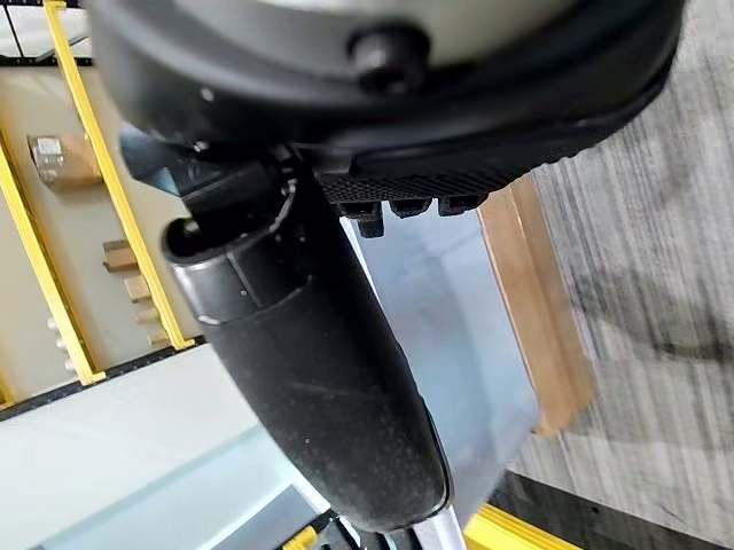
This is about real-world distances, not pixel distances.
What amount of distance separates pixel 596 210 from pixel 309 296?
64.3 centimetres

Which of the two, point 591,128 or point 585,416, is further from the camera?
point 585,416

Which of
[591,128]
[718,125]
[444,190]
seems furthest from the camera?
[718,125]

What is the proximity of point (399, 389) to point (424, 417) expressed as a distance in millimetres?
21

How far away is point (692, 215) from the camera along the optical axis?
0.472m

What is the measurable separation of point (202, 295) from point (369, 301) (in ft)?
0.111

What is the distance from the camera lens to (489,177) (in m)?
0.087

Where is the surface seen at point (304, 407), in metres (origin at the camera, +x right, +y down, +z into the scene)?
(-0.013, 0.026, 0.072)

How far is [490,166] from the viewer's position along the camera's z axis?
70mm

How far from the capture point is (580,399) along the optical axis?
628 millimetres

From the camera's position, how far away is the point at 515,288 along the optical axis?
582 millimetres

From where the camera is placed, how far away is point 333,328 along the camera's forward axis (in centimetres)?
6.6

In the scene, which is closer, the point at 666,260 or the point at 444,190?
the point at 444,190

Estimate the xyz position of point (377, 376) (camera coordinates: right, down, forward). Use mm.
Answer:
(3, 20, 77)

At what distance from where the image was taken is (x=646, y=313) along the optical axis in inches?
21.82

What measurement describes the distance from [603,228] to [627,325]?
0.171 metres

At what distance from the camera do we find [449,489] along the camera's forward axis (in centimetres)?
11.4

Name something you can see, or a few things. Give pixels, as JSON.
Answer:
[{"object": "box wall", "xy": [447, 298]}]
